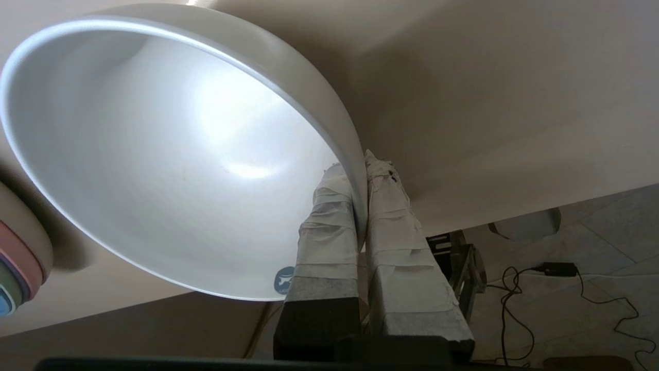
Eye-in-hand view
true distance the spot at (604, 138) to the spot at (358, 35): 10.5 cm
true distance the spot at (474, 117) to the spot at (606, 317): 193.5 cm
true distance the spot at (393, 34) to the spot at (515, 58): 4.5 cm
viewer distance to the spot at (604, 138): 12.9 cm
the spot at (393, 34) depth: 12.5 cm
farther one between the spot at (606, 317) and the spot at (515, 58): The spot at (606, 317)
